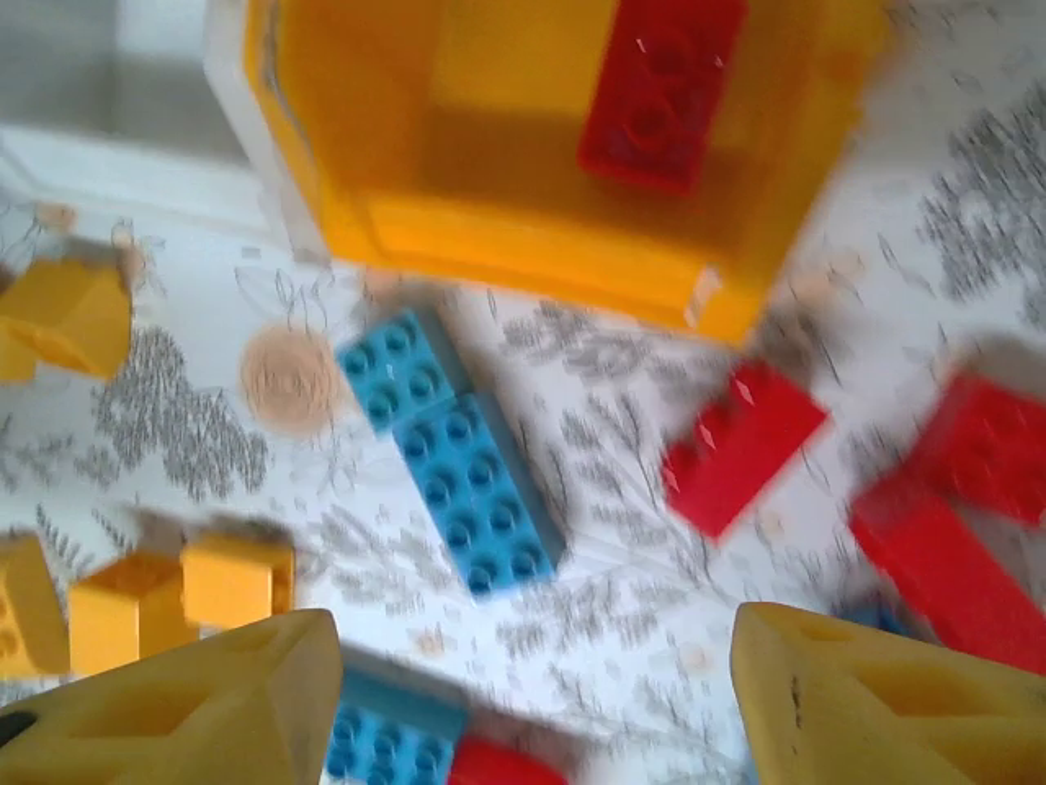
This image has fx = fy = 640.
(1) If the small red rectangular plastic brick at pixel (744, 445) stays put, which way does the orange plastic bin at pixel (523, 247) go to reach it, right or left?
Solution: Right
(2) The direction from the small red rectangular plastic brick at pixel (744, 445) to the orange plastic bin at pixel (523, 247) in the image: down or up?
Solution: Up
